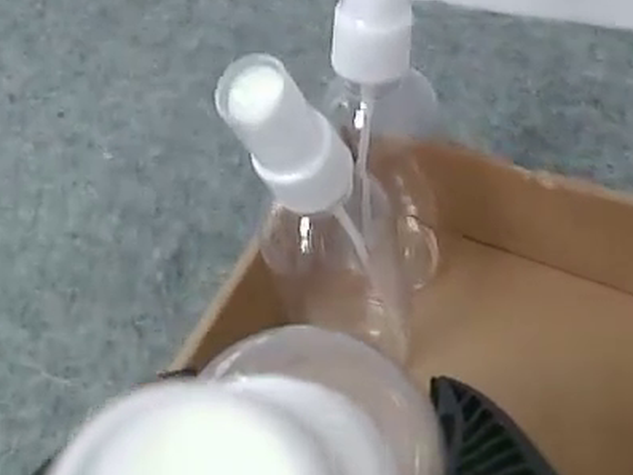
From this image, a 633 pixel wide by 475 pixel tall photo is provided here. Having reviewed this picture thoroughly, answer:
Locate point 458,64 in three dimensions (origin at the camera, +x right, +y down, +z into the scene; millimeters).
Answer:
(80, -97, 409)

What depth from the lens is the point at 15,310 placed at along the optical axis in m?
0.342

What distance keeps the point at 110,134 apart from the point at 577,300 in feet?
0.886

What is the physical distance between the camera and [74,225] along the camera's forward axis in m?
0.371

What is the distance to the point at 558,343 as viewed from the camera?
0.290 meters

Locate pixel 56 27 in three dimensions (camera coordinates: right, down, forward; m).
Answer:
(-0.178, -0.143, 0.492)

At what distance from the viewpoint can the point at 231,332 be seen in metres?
0.276

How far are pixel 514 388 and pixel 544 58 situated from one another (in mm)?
202

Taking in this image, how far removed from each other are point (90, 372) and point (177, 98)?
7.19 inches

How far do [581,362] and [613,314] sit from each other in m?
0.025

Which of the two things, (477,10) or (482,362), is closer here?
(482,362)

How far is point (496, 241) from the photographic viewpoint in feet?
1.031

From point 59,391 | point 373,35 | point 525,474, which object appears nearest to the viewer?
point 525,474

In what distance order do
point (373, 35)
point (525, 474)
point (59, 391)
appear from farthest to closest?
1. point (59, 391)
2. point (373, 35)
3. point (525, 474)

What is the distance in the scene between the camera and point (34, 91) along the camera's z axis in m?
0.454

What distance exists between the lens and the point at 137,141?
0.410 meters

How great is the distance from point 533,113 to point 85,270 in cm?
24.1

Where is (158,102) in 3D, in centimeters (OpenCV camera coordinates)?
(-9.4, -8.0, 42.9)

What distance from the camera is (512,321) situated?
11.75 inches

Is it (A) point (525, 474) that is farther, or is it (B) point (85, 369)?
(B) point (85, 369)

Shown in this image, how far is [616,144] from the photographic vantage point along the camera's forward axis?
35.7cm

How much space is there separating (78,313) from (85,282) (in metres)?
0.017

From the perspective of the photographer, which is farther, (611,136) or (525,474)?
(611,136)
